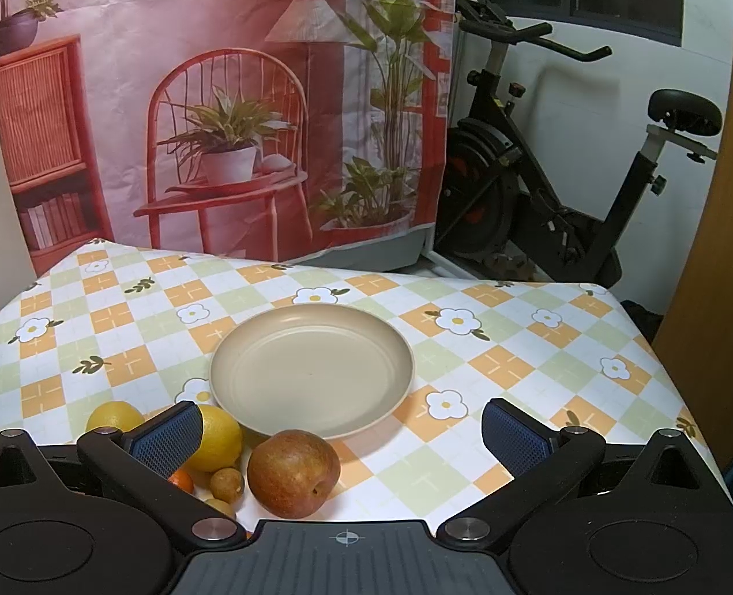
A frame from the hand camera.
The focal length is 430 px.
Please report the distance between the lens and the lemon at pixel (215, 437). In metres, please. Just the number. 0.303
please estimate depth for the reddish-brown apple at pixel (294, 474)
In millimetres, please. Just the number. 268
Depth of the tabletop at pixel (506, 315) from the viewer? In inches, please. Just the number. 21.0
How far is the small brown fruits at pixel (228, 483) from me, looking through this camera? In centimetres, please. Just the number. 29.1
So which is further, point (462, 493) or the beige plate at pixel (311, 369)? beige plate at pixel (311, 369)
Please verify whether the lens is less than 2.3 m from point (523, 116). Yes
